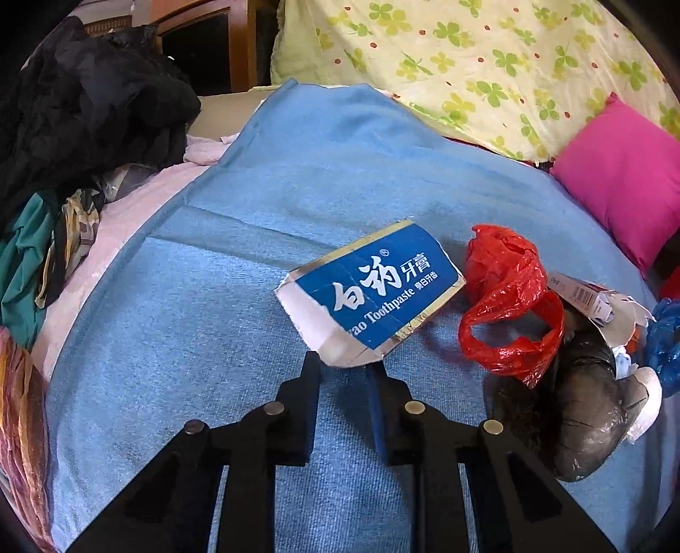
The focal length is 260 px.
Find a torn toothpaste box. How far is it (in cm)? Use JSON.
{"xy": [374, 293], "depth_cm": 11.1}
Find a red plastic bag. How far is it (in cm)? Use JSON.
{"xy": [505, 297], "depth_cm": 11.3}
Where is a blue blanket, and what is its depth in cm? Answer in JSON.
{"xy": [211, 297], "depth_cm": 15.6}
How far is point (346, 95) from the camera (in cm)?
37.1
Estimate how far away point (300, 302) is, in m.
0.106
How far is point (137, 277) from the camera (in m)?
0.166
